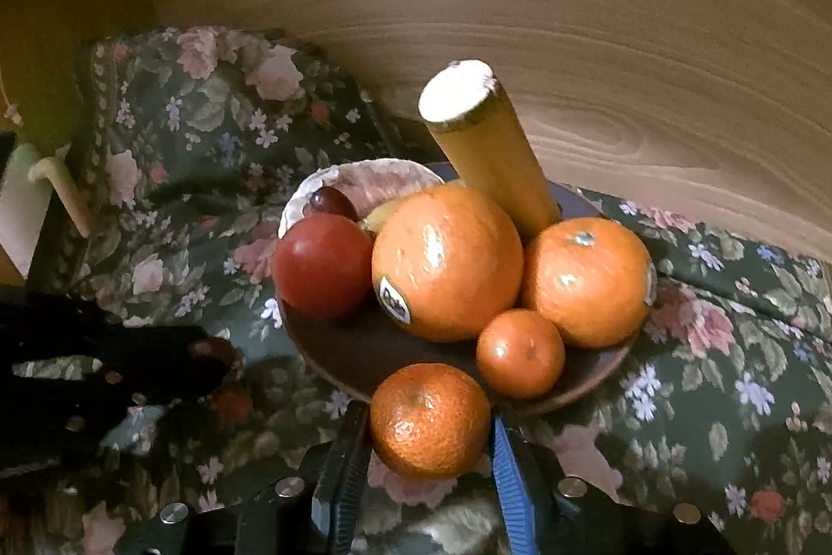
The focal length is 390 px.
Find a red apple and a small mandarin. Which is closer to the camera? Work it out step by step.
Red apple: pixel (325, 265), depth ≈ 15.7 cm
Small mandarin: pixel (520, 353), depth ≈ 13.5 cm
Compare the depths: 13.5 < 15.7
Closer: small mandarin
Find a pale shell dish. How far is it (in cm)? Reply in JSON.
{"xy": [387, 179], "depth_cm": 22.5}
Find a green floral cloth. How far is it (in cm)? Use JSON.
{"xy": [753, 407], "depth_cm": 14.3}
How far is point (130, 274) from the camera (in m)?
0.23
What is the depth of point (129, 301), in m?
0.22
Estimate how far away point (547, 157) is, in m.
0.27
